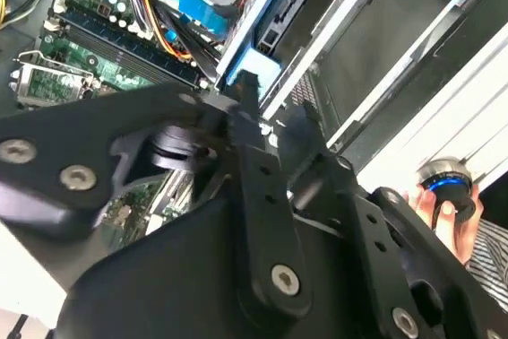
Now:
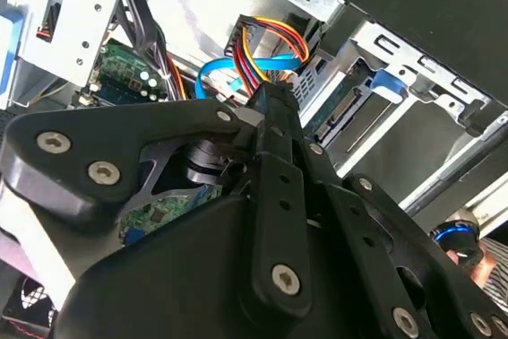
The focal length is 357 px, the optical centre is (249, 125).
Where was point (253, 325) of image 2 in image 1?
on the gripper
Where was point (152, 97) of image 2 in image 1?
[122, 23]
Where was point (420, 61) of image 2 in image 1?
out of view
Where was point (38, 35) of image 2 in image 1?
out of view
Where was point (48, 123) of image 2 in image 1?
on the gripper
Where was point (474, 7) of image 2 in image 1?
out of view
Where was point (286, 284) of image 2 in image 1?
on the gripper
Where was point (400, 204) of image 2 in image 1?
[372, 95]
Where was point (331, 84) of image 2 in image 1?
out of view
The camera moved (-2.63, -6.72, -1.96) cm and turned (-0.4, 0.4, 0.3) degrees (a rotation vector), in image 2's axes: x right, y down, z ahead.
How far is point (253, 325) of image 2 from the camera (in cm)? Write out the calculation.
Same point in image 1: it moves with the camera, so can't triangulate
Estimated depth ≈ 6.0 cm
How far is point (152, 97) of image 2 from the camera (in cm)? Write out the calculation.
Same point in image 1: (122, 23)
Lens distortion: small
With the camera's turn undone = (122, 23) rotated by (0.4, -0.4, -0.3) degrees = (118, 21)
Shift in y = 21 - 97 = -76 px
Pixels from centre = 21 - 125 = -104 px
Depth = (focal length * move down - pixels from centre * move ahead) / shift = (357 * (-6.72) - (-104) * (-1.96)) / (-76) = (-2399.04 - 203.84) / (-76) = -2602.88 / (-76) = 34.2 cm
